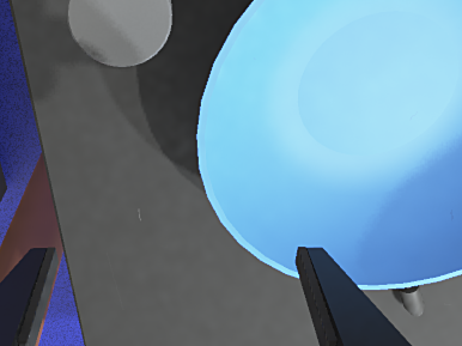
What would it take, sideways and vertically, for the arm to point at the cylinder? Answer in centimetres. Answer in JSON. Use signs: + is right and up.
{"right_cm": -1.7, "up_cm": 5.7}
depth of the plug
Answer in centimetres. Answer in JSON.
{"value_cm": 27.2}
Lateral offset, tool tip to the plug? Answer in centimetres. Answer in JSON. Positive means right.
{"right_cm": 14.3}
